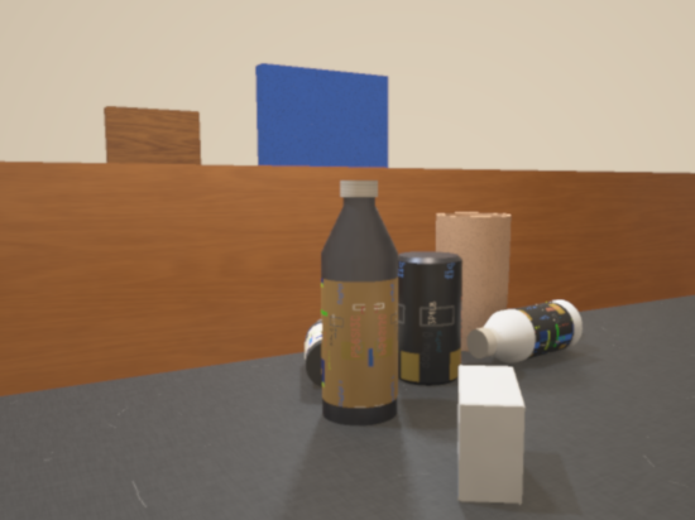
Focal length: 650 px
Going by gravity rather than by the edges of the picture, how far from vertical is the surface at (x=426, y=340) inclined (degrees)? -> 0
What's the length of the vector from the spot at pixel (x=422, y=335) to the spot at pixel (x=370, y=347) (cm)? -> 11
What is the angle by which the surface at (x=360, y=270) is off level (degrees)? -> 90
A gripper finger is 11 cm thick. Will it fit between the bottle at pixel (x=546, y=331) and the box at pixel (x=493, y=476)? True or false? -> true
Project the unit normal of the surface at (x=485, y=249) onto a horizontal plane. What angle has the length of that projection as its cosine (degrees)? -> 1
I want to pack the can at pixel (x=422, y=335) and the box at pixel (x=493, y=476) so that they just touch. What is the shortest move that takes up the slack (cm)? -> 14
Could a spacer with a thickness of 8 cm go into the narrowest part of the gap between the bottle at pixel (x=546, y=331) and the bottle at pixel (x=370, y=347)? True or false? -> true
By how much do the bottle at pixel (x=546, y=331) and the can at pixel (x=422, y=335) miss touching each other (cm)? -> 2
